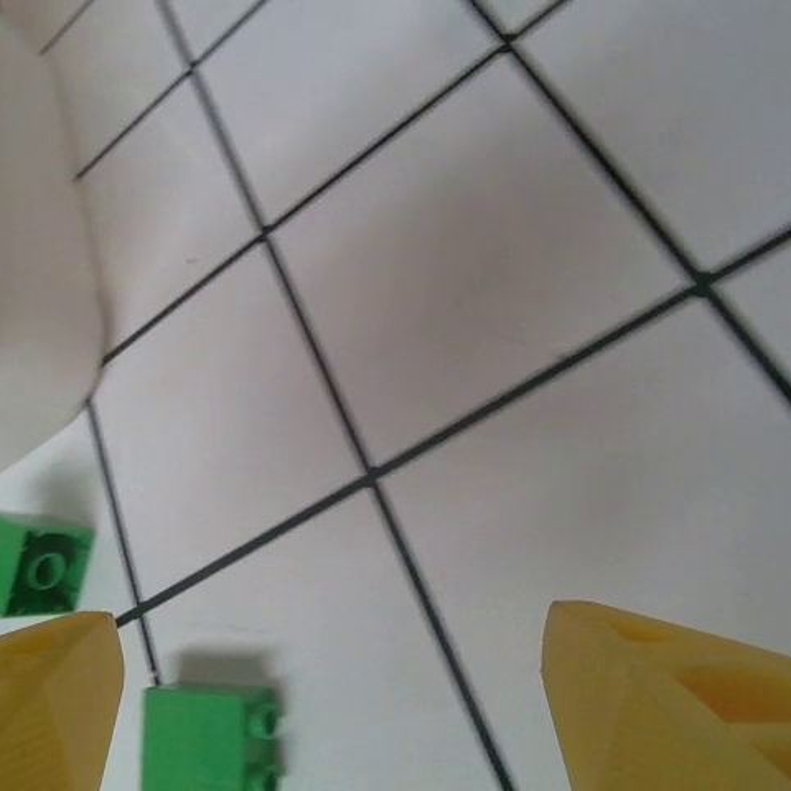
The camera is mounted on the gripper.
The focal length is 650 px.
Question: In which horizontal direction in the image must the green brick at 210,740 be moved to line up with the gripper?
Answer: right

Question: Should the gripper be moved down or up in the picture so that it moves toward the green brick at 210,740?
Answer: down

